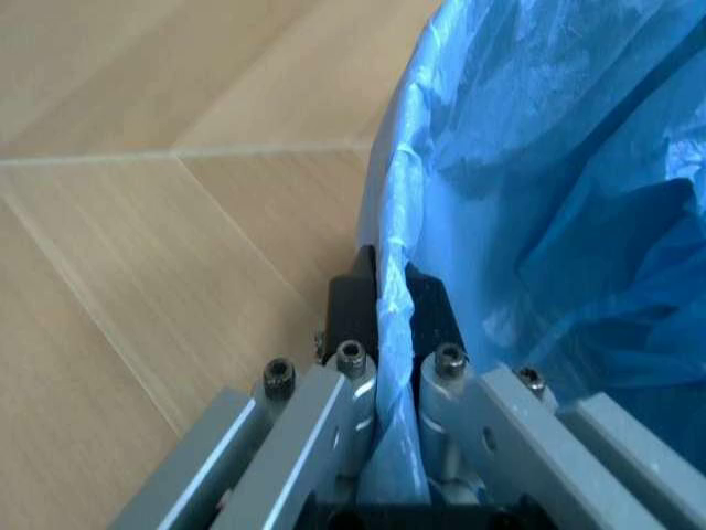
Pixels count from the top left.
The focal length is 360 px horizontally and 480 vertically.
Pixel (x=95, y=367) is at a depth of 33.6 centimetres.
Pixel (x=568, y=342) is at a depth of 22.6 centimetres.
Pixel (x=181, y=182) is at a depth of 40.2 centimetres.
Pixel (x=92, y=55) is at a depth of 45.1 centimetres.
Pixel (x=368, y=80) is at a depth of 46.2 centimetres.
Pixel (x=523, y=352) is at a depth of 23.2 centimetres.
